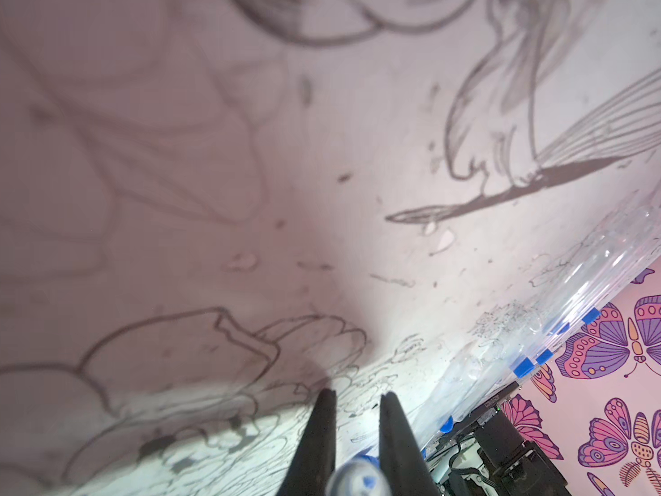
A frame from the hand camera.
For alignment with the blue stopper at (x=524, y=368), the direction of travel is right.
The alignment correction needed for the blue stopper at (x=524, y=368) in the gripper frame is 0.128 metres right and 0.103 metres down.
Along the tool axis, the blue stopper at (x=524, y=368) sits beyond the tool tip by 0.103 metres.
